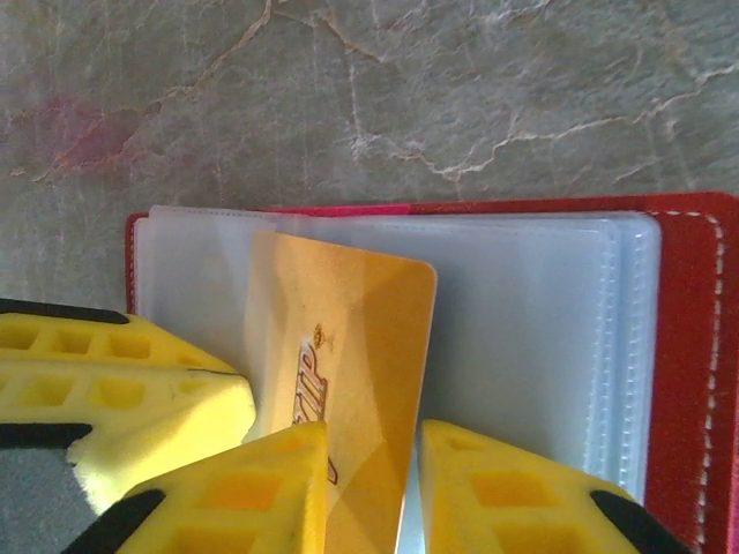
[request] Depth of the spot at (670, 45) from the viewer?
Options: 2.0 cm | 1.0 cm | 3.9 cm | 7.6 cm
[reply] 7.6 cm
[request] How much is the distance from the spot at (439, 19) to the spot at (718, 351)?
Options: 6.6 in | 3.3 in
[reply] 3.3 in
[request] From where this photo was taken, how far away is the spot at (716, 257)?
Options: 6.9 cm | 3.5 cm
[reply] 6.9 cm
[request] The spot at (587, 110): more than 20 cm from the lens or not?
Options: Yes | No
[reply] No
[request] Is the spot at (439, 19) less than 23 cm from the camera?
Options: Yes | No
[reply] Yes
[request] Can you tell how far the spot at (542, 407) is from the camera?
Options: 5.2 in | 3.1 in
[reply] 3.1 in
